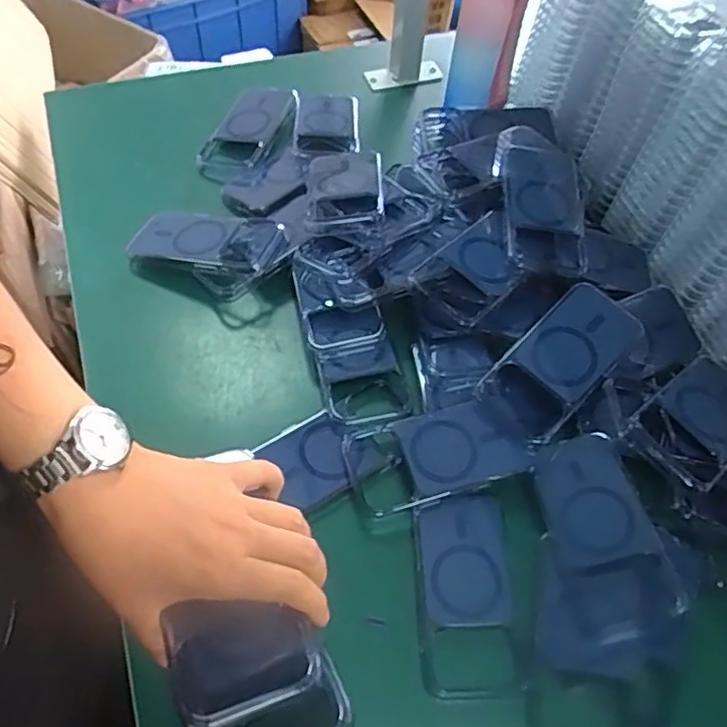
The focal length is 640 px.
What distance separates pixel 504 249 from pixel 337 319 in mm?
167

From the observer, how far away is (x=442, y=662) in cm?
46.7

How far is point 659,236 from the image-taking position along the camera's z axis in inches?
25.33

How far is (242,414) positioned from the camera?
56.2 centimetres

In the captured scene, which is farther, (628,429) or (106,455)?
(628,429)

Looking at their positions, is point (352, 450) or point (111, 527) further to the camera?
point (352, 450)

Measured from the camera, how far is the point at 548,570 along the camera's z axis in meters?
0.509

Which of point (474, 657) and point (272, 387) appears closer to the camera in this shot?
point (474, 657)

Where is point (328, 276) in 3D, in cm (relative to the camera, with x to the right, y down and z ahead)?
(-3.2, -8.0, 58.9)

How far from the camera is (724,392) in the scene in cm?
55.3

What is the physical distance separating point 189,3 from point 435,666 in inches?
65.16

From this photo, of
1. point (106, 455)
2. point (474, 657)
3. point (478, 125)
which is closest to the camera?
point (106, 455)

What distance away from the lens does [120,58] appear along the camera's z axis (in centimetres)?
142.3

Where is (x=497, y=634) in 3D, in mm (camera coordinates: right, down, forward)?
(101, 204, 482)

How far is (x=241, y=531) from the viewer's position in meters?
0.340

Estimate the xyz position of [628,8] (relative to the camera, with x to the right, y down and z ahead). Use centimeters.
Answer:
(26.2, -35.1, 63.4)

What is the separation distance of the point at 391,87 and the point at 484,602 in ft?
2.126

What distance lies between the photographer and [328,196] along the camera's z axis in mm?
637

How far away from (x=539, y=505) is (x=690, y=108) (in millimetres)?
378

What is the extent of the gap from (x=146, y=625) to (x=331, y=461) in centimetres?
23.2

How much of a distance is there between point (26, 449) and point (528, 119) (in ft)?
1.955

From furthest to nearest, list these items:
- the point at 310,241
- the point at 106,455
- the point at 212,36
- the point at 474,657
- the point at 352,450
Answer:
1. the point at 212,36
2. the point at 310,241
3. the point at 352,450
4. the point at 474,657
5. the point at 106,455

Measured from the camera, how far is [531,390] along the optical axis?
0.547m
